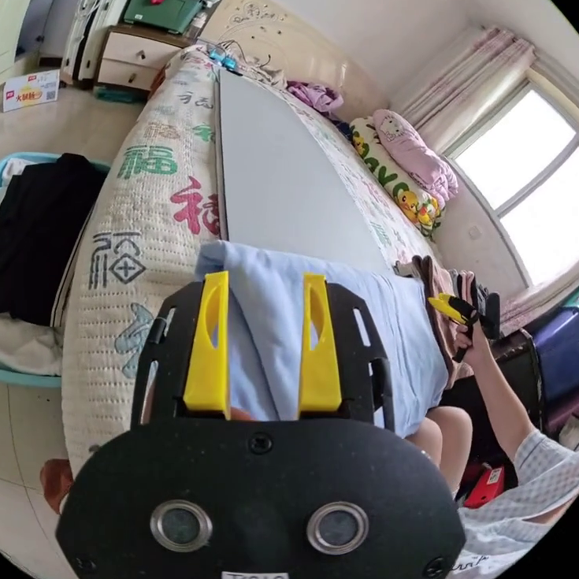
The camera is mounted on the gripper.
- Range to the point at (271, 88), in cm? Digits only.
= 104.5
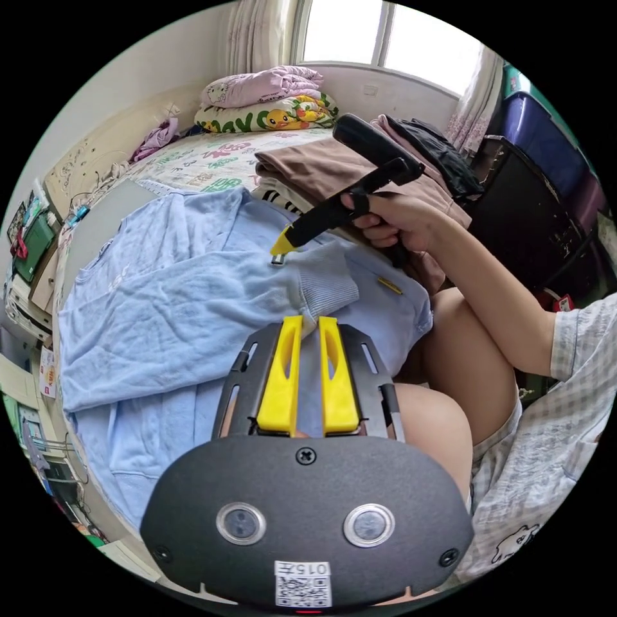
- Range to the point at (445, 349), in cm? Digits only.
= 20.5
